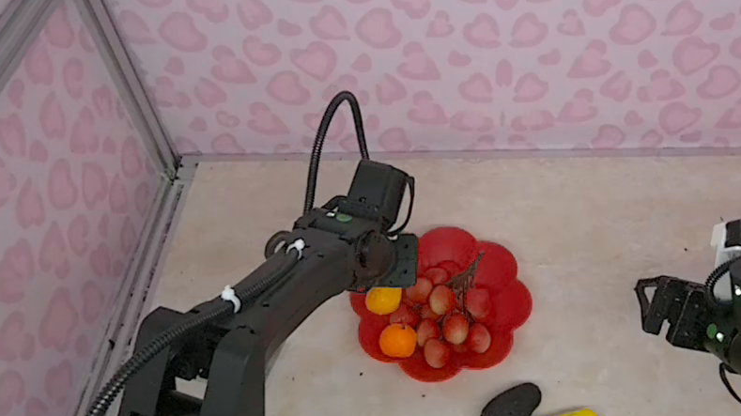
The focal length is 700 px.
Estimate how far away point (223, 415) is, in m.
0.497
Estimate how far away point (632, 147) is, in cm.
126.4
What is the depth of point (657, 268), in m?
1.083
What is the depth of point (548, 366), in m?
0.977
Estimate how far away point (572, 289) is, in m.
1.056
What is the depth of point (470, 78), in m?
1.153
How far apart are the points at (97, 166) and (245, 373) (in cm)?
72.4
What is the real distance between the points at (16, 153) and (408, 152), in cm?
59.8
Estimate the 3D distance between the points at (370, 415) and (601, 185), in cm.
54.6
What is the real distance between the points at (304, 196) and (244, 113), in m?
0.504
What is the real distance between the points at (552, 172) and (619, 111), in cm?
15.4
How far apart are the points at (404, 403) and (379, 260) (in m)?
0.283
